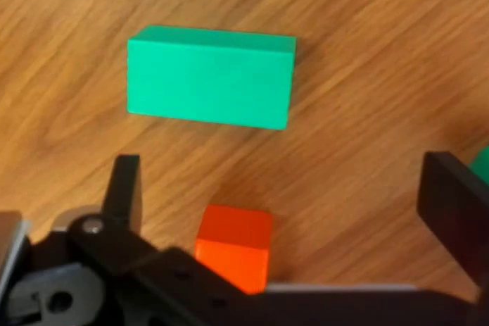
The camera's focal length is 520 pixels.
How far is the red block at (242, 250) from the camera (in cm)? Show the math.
Physical size ≈ 3.1 cm
Edges: (194, 243), (269, 254)
Size in the image = sqrt((269 - 194)^2 + (254 - 243)^2) = 76 px
Depth = focal length * physical size / size in the image = 520 * 3.1 / 76 = 21.2 cm
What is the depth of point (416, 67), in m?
0.209
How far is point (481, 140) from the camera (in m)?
0.212
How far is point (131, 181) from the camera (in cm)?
13.6
